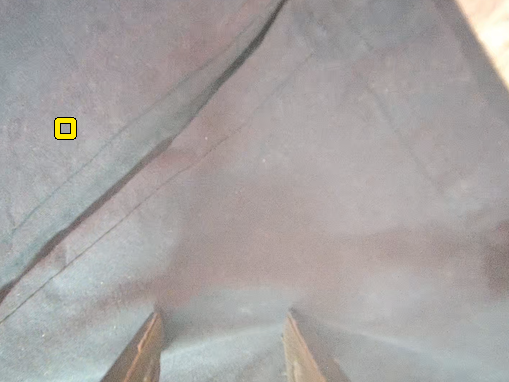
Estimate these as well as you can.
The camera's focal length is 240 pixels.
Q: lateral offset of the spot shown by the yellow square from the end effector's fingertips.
Left: 74mm
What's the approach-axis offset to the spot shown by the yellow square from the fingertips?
Roughly 51mm
